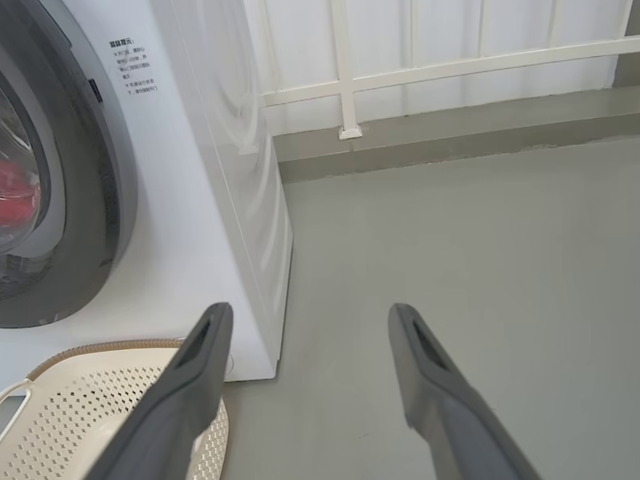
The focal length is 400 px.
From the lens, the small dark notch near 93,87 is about 345 mm away.
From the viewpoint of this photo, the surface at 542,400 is 548 mm away.
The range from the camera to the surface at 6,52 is 319 mm.
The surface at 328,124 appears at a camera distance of 1447 mm.
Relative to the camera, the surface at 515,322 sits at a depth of 676 mm.
